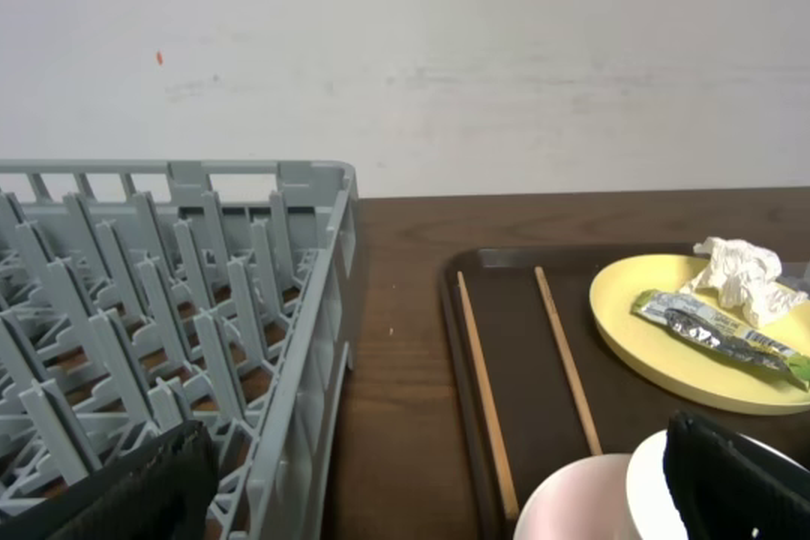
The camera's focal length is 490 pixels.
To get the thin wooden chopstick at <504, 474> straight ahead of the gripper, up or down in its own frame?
To aim directly at the thin wooden chopstick at <504, 474>, the end effector must shift, in its own frame, down.
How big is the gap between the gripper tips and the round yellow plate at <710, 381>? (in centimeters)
The round yellow plate at <710, 381> is 31.3 cm away.
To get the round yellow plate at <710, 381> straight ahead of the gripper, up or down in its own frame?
To aim directly at the round yellow plate at <710, 381>, the end effector must shift, in its own frame, down.
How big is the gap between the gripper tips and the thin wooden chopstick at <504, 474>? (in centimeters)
The thin wooden chopstick at <504, 474> is 19.8 cm away.
